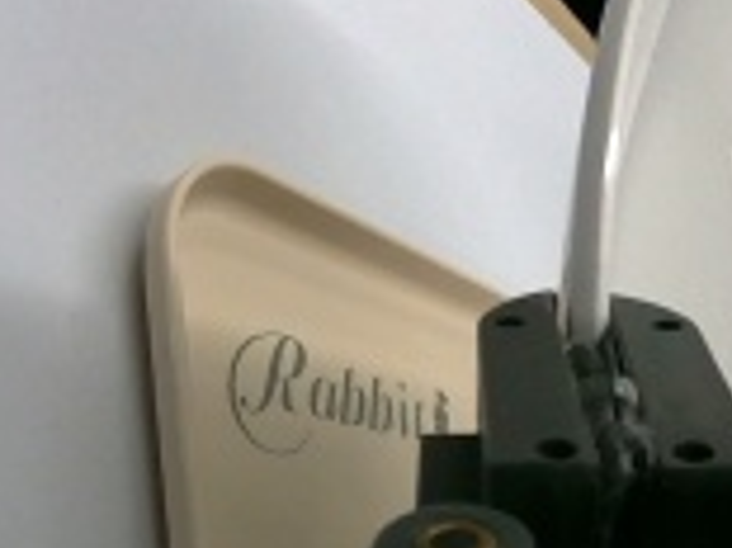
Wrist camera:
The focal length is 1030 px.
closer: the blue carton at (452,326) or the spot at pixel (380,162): No blue carton visible.
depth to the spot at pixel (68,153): 22.0 cm.
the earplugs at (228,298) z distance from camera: Can't see any earplugs.
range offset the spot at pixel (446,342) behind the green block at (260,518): Green block not visible.
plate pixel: (720,219)
